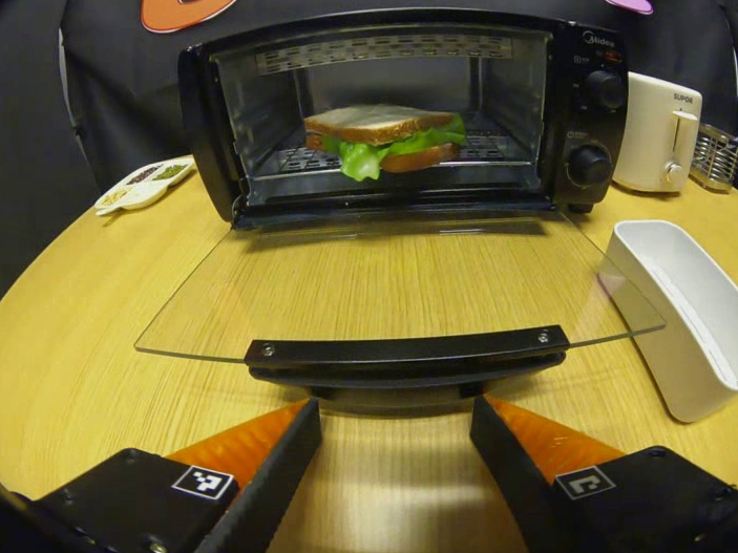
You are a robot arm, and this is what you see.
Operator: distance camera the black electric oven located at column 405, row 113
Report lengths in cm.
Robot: 24.5
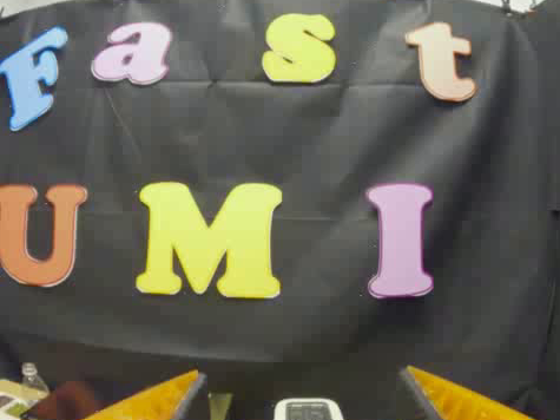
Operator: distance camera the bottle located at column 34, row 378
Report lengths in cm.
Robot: 60.3
